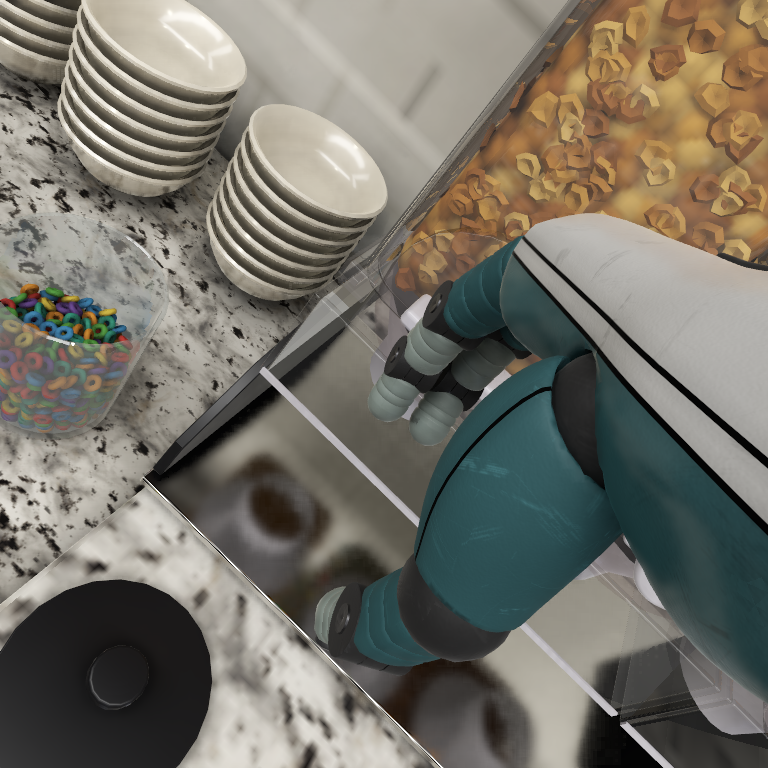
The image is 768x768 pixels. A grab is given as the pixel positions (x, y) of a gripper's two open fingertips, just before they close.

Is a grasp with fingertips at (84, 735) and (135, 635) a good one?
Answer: Yes

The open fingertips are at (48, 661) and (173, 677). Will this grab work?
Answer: Yes

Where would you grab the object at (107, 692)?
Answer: [[81, 646], [140, 720]]

